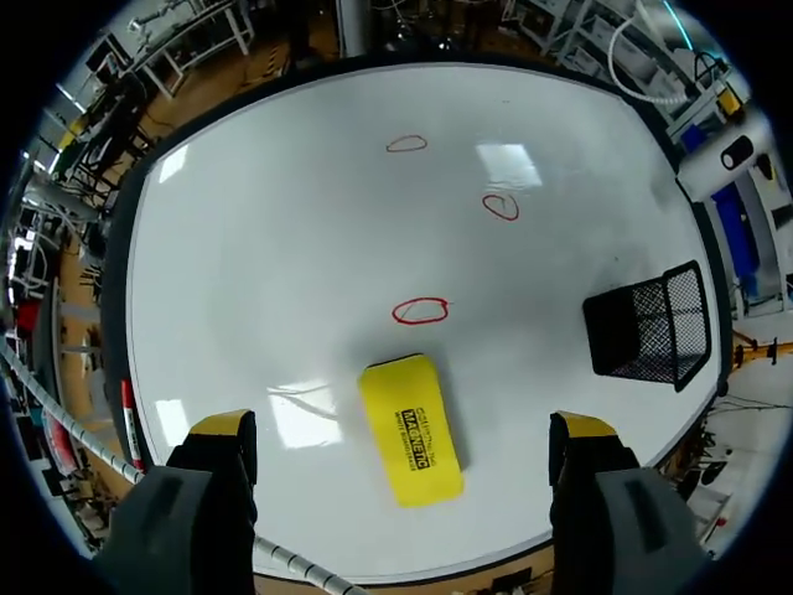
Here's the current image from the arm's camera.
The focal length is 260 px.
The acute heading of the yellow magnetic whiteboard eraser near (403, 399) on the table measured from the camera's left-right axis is 76 degrees.
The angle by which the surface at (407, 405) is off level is 2 degrees.
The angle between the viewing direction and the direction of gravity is 10 degrees.
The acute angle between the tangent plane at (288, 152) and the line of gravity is 90 degrees.
